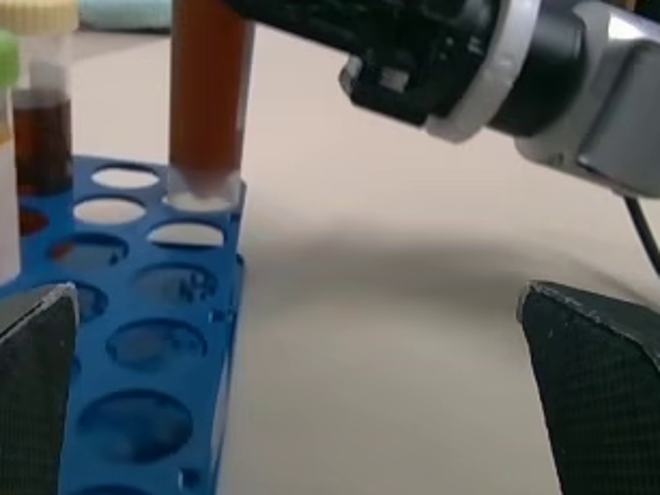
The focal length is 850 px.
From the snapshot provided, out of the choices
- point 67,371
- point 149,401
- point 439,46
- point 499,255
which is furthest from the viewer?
point 499,255

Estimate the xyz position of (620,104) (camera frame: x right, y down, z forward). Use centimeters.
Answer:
(9.9, -5.0, 30.7)

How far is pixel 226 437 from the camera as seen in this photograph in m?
0.264

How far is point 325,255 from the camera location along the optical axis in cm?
37.8

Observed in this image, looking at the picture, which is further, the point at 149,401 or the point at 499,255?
the point at 499,255

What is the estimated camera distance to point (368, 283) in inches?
14.12

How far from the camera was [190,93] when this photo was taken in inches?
11.98

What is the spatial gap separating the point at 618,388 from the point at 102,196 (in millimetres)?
270

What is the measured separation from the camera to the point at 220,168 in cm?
32.0

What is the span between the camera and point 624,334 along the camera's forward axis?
8.4 centimetres

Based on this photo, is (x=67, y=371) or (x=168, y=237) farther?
(x=168, y=237)

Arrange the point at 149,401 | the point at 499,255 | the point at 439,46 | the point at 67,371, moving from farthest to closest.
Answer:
the point at 499,255 > the point at 439,46 > the point at 149,401 > the point at 67,371

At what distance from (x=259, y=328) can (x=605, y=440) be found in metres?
0.242

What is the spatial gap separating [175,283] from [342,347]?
0.073 m

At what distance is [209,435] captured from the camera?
0.660 feet

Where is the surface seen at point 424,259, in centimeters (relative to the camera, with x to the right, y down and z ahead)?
(4.0, 0.5, 38.2)

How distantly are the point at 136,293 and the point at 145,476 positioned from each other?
0.287ft

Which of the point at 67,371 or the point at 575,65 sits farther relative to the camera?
the point at 575,65

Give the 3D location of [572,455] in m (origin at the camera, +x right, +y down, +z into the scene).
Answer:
(0.026, 0.022, 0.095)

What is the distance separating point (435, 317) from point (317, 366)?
6.0cm

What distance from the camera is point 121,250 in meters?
0.286

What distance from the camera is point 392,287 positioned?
356mm

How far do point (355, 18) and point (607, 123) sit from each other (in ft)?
0.325
